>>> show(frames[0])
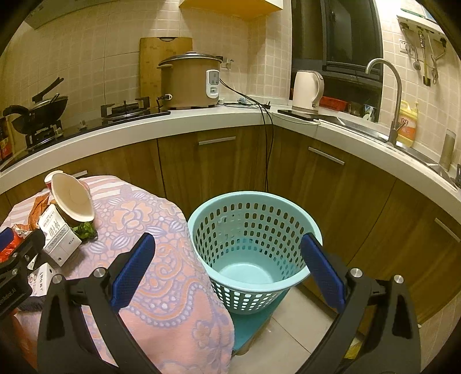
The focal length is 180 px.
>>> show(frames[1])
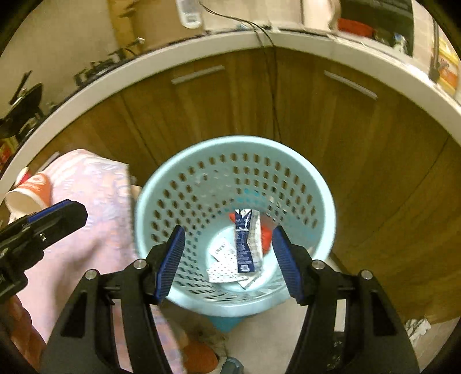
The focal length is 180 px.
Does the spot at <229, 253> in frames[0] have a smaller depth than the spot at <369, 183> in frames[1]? no
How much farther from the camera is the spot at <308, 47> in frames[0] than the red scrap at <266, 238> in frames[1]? 53.7 centimetres
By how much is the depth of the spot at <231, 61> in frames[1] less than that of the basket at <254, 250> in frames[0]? 11.9 centimetres
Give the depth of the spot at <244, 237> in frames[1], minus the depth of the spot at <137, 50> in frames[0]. -30.5 centimetres
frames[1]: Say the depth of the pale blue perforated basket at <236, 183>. 36.8 centimetres
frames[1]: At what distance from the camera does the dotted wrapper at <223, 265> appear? 37.0 centimetres
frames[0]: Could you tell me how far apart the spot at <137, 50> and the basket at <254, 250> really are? 112.5 centimetres
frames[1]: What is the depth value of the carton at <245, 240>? 35.6 centimetres
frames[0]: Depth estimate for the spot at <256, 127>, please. 64.6 centimetres
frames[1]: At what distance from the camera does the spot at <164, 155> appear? 50.7 centimetres
